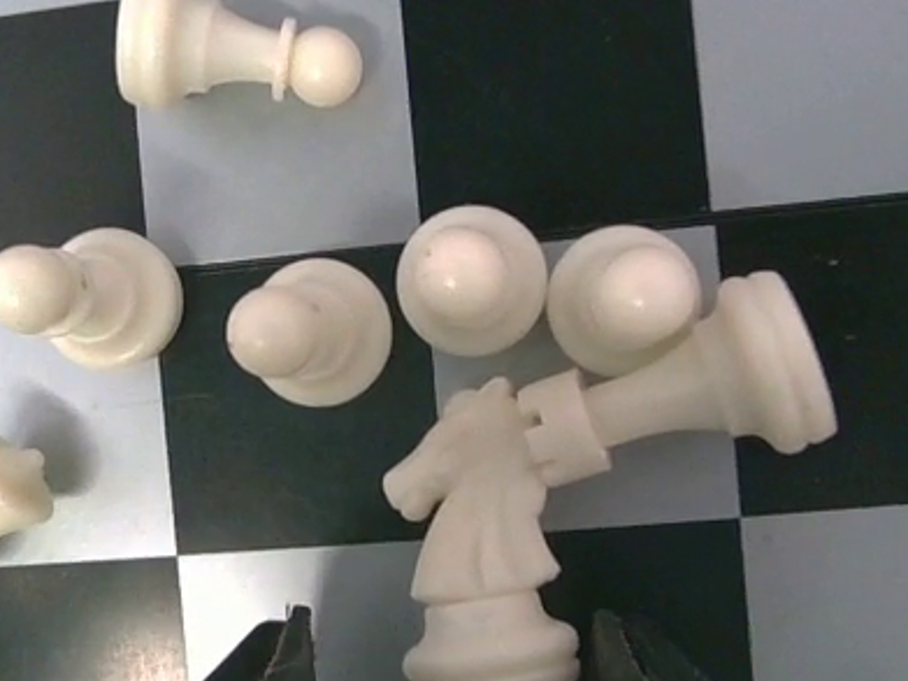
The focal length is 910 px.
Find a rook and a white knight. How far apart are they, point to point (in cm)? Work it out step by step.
Rook: at (714, 382), depth ≈ 8.6 cm
White knight: at (470, 498), depth ≈ 9.1 cm
Gap in the image plane ≈ 2.6 cm
Depth gap = 9.1 − 8.6 = 0.5 cm
Distance = √(gap in the image plane² + depth gap²) = √(2.6² + 0.5²) = 2.6 cm
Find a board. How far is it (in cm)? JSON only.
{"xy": [853, 47], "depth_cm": 9.6}
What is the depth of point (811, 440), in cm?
8.6
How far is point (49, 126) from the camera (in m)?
0.105
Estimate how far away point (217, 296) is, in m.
0.103
